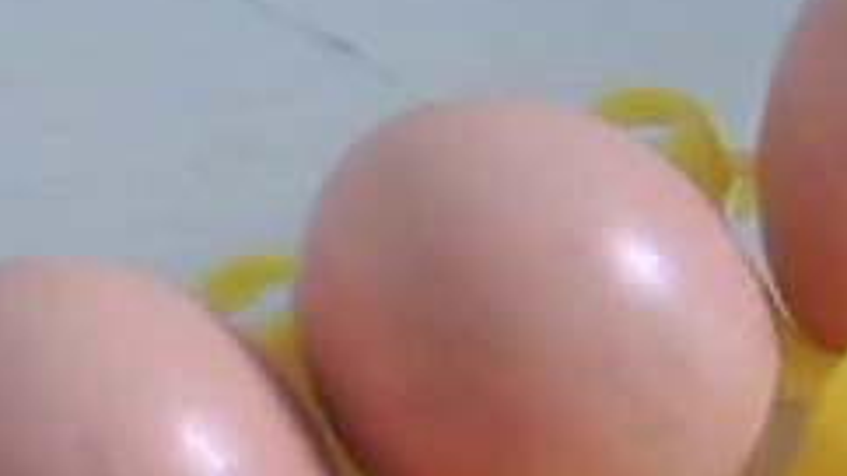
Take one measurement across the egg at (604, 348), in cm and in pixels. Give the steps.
True size ~ 4.7 cm
Edge pixels: (302, 256), (774, 401)
Size in the image = sqrt((774 - 302)**2 + (401 - 256)**2) = 494 px
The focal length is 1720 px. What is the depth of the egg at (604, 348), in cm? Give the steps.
Distance = focal length * true size / size in the image = 1720 * 4.7 / 494 = 16.4 cm
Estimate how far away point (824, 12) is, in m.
0.19
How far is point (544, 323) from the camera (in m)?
0.15
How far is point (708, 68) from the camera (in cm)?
26.7
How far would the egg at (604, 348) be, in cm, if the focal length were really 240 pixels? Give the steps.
Distance = focal length * true size / size in the image = 240 * 4.7 / 494 = 2.3 cm
